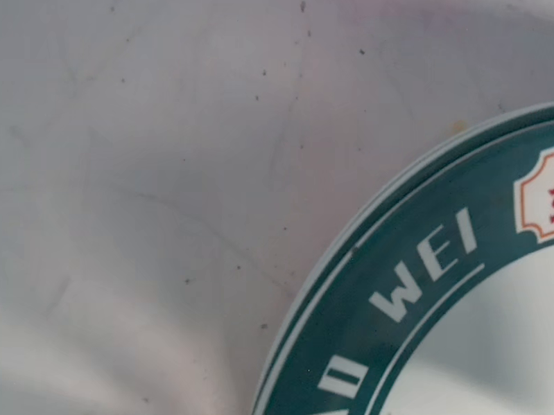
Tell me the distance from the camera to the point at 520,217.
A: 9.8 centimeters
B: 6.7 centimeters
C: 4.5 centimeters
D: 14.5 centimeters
A: 9.8 centimeters

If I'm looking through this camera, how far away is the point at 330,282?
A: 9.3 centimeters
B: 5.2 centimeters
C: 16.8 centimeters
A: 9.3 centimeters

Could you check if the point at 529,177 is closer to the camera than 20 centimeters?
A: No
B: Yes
B: Yes

